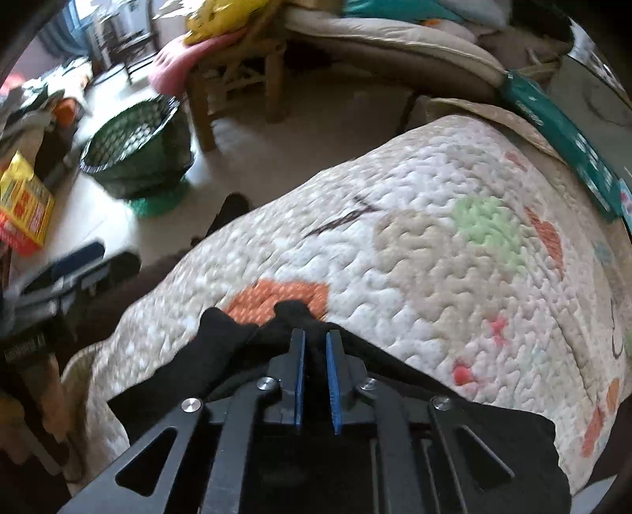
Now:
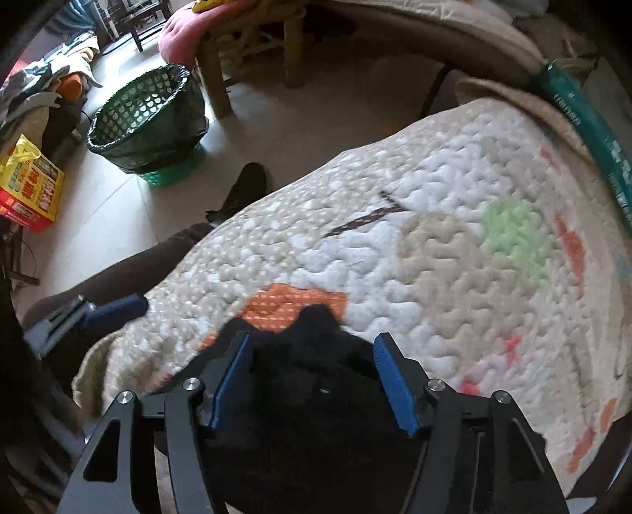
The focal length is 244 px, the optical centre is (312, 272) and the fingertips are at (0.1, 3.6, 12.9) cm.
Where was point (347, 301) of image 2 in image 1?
[329, 290]
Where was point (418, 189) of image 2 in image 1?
[389, 192]
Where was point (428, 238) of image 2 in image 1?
[402, 232]
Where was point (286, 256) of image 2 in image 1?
[270, 255]
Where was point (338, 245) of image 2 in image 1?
[318, 242]
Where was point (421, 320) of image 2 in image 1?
[403, 304]
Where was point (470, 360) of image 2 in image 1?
[459, 342]
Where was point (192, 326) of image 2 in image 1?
[179, 326]
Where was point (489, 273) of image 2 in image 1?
[466, 260]
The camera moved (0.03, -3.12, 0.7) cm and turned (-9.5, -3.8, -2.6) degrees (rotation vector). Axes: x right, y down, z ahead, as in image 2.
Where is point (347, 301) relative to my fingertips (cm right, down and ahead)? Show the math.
In image 1: (329, 290)
Lens distortion: small
Without the rotation = (329, 290) rotated by (9.5, 3.8, 2.6) degrees = (346, 251)
Disparity in y = 251 - 301 = -50 px
Pixels from centre = 251 - 272 = -21 px
Depth = (focal length · move down - pixels from centre · move ahead) / disparity = (244 · (-3.12) - (-21) · 0.7) / (-50) = (-761.28 - (-14.7)) / (-50) = -746.58 / (-50) = 14.9 cm
Right of the camera = (x - centre x) · depth / focal length = (347 - 312) · 14.9 / 244 = 2.1 cm
Down from the camera = (y - centre y) · depth / focal length = (301 - 272) · 14.9 / 244 = 1.8 cm
From the fingertips = (right, down, depth) - fingertips = (2.1, 1.8, 14.9) - (0.1, 3.6, 12.9) = (2.0, -1.8, 2.0) cm
If I closed now, would that point be between the fingertips? no
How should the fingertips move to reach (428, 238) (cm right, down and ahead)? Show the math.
In image 1: (402, 232)
Lens distortion: small
Without the rotation = (402, 232) rotated by (9.5, 3.8, 2.6) degrees = (428, 192)
Disparity in y = 192 - 238 = -46 px
Pixels from centre = 192 - 272 = -80 px
Depth = (focal length · move down - pixels from centre · move ahead) / disparity = (244 · (-3.12) - (-80) · 0.7) / (-46) = (-761.28 - (-56)) / (-46) = -705.28 / (-46) = 15.3 cm
Right of the camera ≈ 8.0 cm
Down from the camera ≈ -2.4 cm
From the fingertips = (right, down, depth) - fingertips = (8.0, -2.4, 15.3) - (0.1, 3.6, 12.9) = (7.9, -6.0, 2.4) cm
If I closed now, would that point be between the fingertips? no
